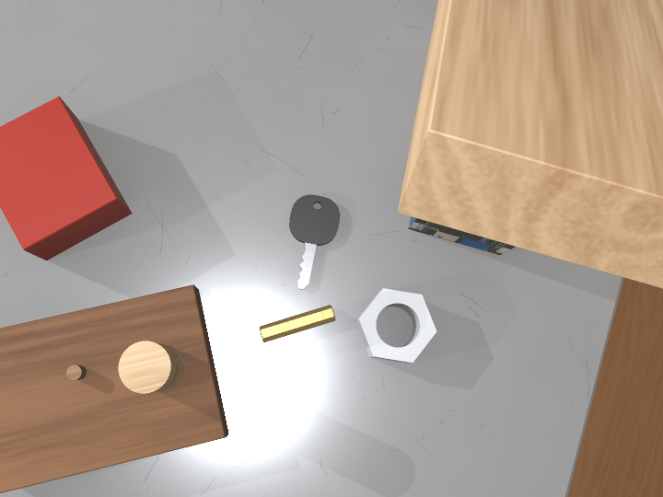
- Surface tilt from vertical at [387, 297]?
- about 90 deg
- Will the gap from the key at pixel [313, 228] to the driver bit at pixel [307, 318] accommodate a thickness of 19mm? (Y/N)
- N
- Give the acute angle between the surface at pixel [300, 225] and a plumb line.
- about 90 deg
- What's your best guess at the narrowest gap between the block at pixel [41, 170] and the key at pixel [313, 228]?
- about 77mm
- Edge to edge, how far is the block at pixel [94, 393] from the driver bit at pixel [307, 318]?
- about 24mm
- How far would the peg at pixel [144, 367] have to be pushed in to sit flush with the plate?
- about 40mm
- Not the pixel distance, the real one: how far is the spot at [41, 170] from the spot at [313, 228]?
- about 127mm
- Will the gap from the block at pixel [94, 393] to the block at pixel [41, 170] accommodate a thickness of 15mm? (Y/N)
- Y
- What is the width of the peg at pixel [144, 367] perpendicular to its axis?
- about 20mm
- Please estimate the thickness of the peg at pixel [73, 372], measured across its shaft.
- about 6mm
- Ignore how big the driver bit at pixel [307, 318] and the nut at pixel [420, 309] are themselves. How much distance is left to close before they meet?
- about 10mm
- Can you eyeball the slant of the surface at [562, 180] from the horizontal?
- about 56 deg
